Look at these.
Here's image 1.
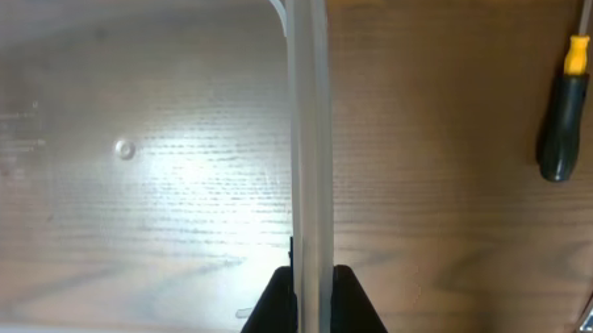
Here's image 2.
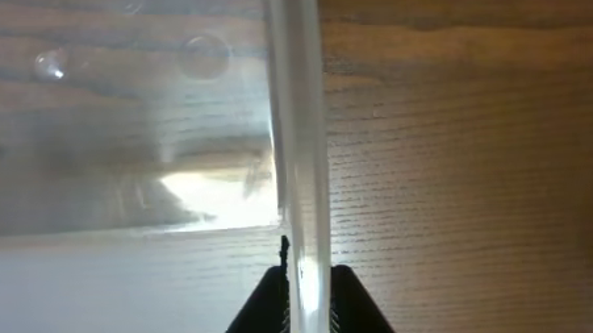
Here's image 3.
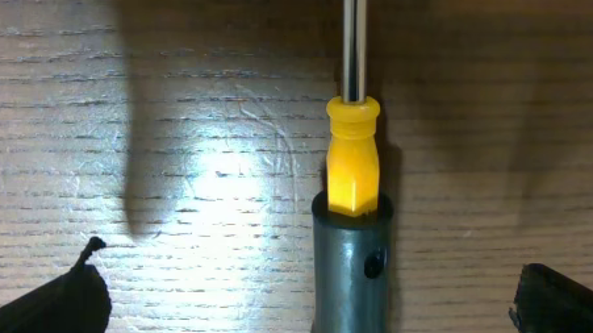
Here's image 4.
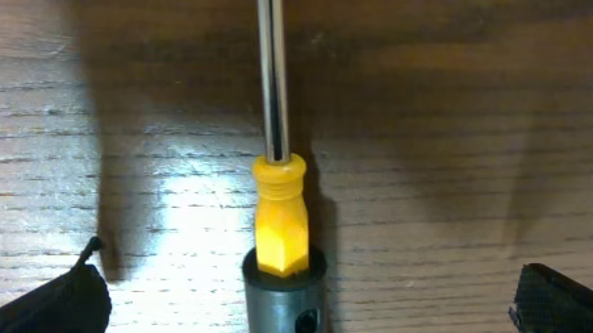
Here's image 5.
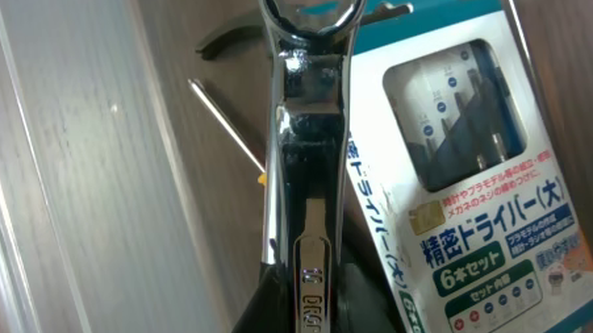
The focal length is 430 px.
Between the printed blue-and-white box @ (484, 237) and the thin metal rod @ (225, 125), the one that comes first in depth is the printed blue-and-white box.
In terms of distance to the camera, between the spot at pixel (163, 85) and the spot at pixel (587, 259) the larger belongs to the spot at pixel (163, 85).
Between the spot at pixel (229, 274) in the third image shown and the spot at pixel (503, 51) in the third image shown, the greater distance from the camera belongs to the spot at pixel (229, 274) in the third image shown.
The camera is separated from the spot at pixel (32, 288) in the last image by 19.1 centimeters.
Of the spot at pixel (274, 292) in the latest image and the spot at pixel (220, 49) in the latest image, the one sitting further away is the spot at pixel (220, 49) in the latest image.
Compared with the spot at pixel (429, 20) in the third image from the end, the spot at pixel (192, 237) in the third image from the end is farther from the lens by 2.7 centimeters.
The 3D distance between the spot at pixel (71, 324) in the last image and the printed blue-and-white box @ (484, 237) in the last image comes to 17.5 centimeters.
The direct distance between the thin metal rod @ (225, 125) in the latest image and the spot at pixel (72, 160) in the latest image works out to 6.9 centimeters.
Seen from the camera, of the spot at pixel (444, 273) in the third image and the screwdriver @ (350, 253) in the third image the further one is the spot at pixel (444, 273) in the third image.
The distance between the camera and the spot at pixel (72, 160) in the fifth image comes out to 18.9 centimeters.
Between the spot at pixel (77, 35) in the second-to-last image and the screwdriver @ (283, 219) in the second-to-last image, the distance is 5.2 centimeters.
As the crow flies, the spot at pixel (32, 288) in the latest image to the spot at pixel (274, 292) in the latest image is 16.0 centimeters.
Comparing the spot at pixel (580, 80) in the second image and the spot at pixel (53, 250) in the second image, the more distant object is the spot at pixel (53, 250) in the second image.
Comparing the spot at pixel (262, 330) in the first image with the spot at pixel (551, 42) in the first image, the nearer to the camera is the spot at pixel (262, 330) in the first image.
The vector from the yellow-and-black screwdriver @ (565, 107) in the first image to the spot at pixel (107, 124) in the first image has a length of 28.6 centimeters.
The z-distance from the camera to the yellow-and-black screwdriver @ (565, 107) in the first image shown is 26.3 centimeters.
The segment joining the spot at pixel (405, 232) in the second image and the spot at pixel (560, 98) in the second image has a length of 8.9 centimeters.
